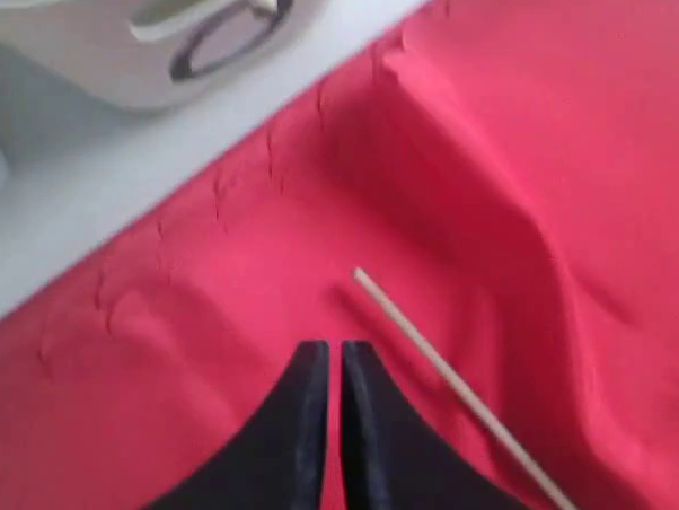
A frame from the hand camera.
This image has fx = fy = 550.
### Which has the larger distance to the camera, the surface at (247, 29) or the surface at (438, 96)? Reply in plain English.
The surface at (438, 96) is further away.

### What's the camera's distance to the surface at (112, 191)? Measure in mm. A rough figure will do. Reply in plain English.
Close to 280 mm.

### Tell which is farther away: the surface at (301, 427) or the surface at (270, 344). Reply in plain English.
The surface at (270, 344) is further away.

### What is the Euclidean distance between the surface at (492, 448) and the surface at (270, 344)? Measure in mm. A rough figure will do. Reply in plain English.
Roughly 121 mm.

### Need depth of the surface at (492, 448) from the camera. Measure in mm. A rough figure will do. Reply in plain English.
About 281 mm from the camera.

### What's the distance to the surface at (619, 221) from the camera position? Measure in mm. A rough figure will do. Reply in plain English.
It's 289 mm away.

